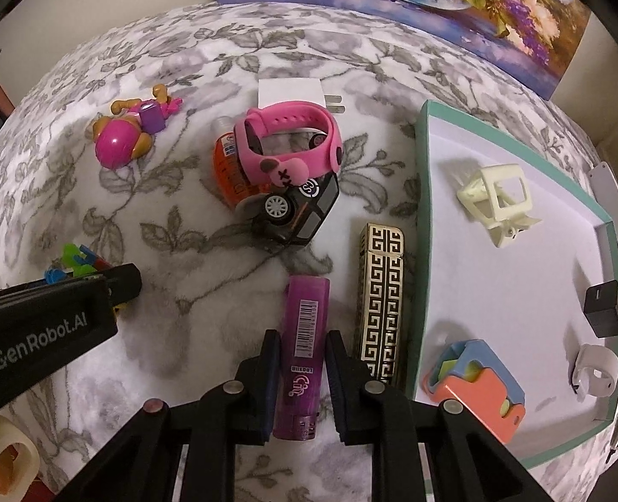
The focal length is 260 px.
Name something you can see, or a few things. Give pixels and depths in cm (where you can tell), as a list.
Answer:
- white charger (296, 93): 14.5 cm
- black toy car (300, 208): 11.5 cm
- black cube (602, 311)
- gold-patterned case (380, 302): 11.6 cm
- orange bottle (228, 170): 13.0 cm
- pink watch band (288, 145)

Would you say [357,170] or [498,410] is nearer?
[498,410]

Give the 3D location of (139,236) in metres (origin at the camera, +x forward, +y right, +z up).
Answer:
(0.135, -0.103, 0.010)

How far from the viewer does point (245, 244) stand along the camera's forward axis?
0.14 m

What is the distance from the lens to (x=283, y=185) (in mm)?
107

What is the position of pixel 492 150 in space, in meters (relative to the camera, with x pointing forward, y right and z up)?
(0.163, 0.148, 0.084)

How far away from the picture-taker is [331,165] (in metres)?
0.10

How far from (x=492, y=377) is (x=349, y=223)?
0.378 ft

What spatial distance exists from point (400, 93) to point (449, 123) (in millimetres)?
53

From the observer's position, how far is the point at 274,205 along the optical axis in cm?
10.9

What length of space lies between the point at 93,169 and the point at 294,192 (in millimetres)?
176

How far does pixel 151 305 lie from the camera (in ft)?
0.40

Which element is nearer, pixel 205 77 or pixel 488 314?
pixel 488 314

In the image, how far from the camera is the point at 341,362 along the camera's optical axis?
0.09 metres

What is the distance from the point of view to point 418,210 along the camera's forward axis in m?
0.14

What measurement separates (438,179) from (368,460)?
176 millimetres

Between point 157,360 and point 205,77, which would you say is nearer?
point 157,360

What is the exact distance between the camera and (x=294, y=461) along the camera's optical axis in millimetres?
100
